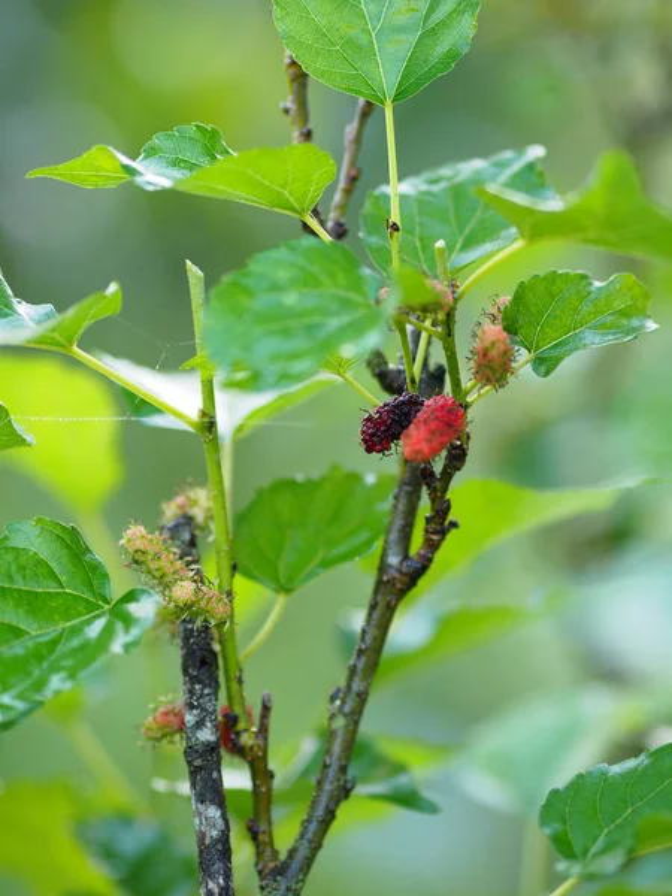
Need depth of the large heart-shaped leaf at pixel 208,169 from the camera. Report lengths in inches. 15 inches
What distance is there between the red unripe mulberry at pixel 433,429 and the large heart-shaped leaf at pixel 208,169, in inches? 3 inches
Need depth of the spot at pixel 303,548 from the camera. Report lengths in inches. 19 inches
